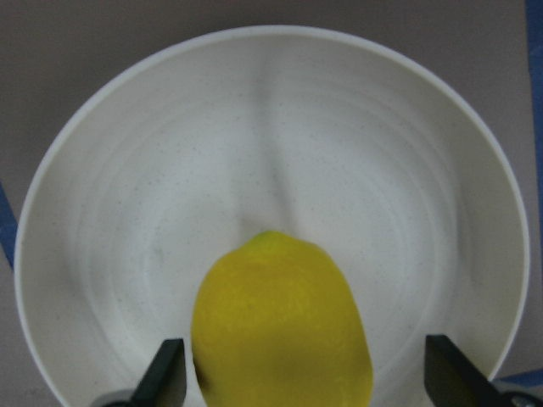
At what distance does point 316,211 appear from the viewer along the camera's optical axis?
0.168m

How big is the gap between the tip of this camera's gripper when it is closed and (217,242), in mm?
55

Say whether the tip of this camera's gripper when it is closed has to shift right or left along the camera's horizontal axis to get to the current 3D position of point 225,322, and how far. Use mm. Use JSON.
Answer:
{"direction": "left", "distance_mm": 27}

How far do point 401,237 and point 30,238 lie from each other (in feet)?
0.484

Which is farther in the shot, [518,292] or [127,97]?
[518,292]

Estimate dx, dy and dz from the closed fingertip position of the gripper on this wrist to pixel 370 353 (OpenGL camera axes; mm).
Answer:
(34, -13, -27)

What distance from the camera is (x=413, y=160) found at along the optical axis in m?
0.161

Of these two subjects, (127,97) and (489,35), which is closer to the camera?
(127,97)

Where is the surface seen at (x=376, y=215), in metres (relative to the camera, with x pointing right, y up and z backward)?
(0.044, -0.005, -0.170)

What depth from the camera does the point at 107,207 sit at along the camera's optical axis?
0.159 meters

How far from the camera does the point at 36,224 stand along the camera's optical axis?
143mm

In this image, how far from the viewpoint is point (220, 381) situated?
12.8 centimetres

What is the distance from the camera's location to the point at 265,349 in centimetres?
12.2

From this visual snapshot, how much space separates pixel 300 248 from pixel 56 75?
4.59 inches

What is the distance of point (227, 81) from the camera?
0.474 ft

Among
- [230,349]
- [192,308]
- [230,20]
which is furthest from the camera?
[192,308]

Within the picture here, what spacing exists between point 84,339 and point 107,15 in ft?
0.432

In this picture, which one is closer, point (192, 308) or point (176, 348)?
point (176, 348)

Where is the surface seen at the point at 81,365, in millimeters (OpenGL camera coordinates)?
(-81, -68, -166)

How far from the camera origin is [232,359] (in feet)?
0.411

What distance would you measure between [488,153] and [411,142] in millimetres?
27

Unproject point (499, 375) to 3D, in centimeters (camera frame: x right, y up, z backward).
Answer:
(11.5, -8.8, -20.0)

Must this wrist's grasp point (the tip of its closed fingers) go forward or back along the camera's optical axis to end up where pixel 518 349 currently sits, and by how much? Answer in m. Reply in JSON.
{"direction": "forward", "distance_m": 0.037}

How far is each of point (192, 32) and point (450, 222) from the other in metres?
0.131

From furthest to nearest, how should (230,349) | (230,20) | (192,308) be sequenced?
1. (192,308)
2. (230,20)
3. (230,349)

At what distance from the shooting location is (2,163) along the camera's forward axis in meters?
0.161

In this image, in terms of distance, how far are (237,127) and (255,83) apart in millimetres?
19
